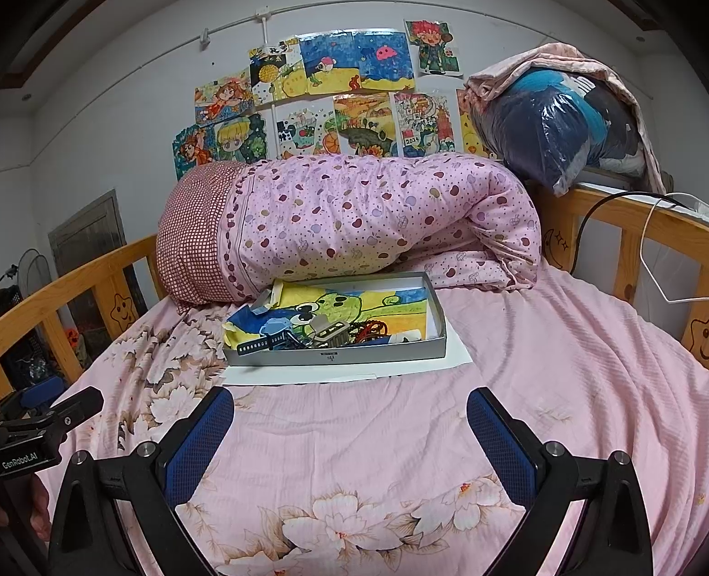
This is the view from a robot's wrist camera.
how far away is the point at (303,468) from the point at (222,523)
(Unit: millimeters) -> ~104mm
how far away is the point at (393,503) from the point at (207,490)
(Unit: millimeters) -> ~186mm
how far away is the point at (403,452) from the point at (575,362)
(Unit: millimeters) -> ~256mm
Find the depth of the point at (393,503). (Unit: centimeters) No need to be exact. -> I'd estimate 19cm.
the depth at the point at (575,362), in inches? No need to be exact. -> Somewhere near 11in.
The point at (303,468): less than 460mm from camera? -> Yes.
